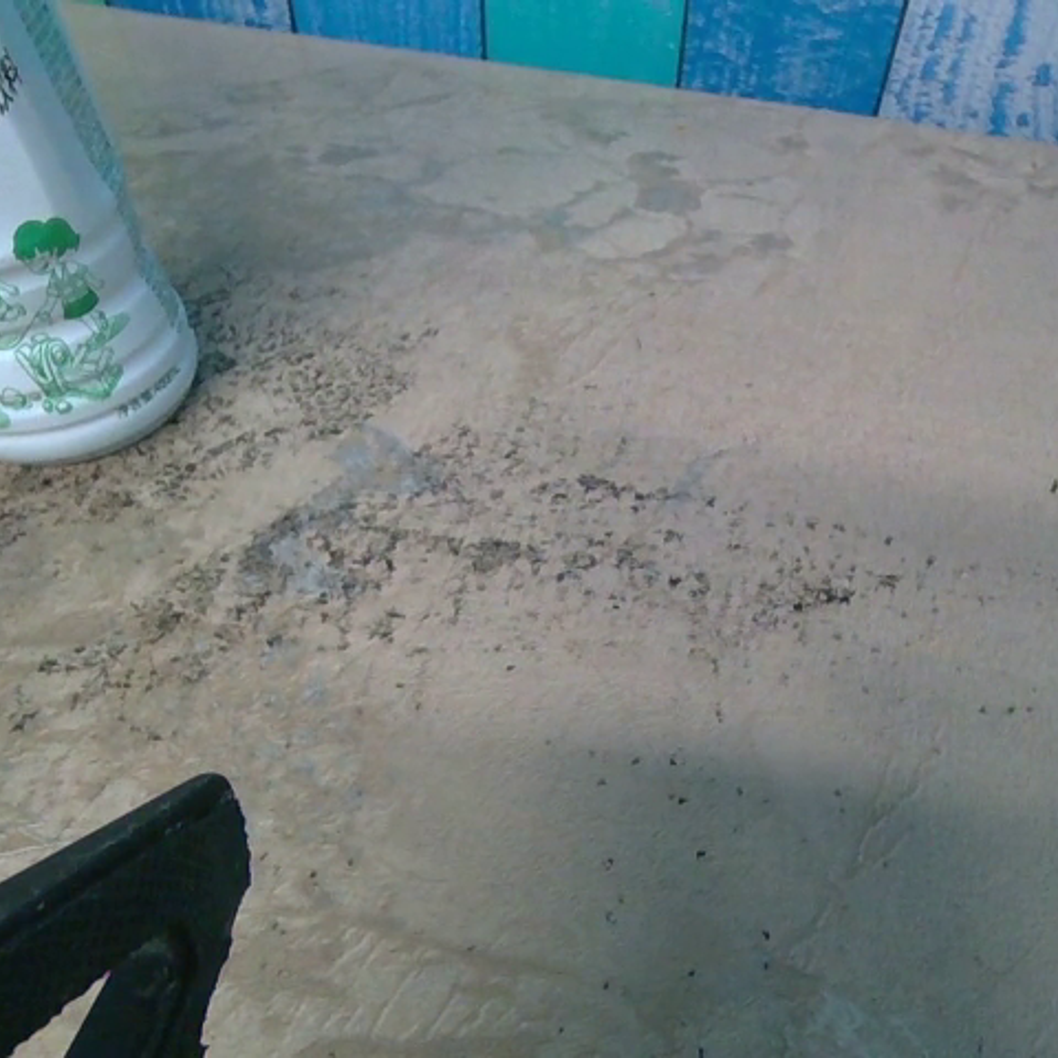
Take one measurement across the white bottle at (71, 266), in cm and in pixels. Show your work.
Physical size ~ 9.3 cm
Edges: (71, 54), (71, 459)
Size in pixels = 459 - 54 = 405 px
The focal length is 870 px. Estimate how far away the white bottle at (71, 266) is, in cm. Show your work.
Depth = focal length * physical size / size in pixels = 870 * 9.3 / 405 = 20.0 cm
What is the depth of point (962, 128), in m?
0.408
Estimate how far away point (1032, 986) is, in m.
0.162
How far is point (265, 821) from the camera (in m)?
0.170
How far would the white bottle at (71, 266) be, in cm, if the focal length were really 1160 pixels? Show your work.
Depth = focal length * physical size / size in pixels = 1160 * 9.3 / 405 = 26.6 cm
